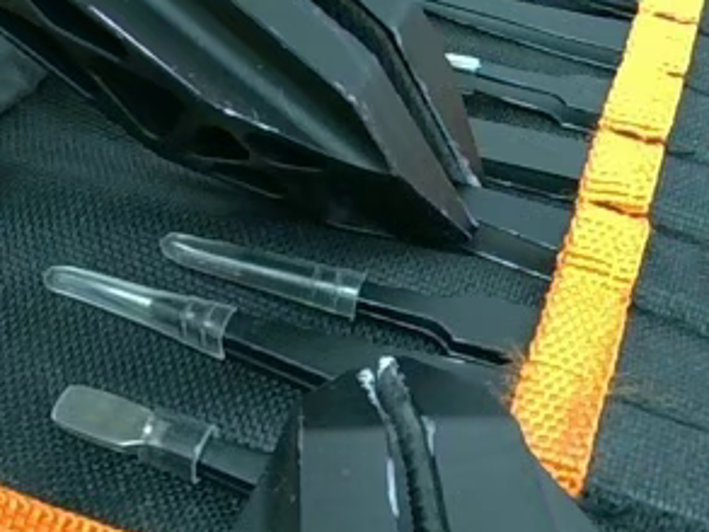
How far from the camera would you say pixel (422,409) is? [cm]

8.3

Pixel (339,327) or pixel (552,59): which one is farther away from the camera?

pixel (552,59)

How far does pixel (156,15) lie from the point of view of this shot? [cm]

11.1

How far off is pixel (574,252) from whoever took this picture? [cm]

13.2

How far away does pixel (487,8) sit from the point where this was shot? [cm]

16.7

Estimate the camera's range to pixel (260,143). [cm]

12.0

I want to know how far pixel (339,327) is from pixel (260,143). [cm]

2.6

